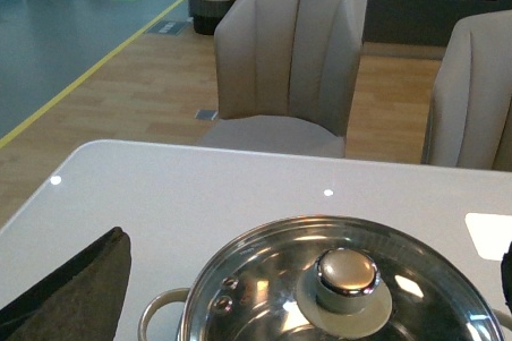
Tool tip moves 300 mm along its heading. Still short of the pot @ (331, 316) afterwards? No.
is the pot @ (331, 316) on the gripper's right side Yes.
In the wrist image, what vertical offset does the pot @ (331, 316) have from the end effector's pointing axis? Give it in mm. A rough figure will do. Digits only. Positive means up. -179
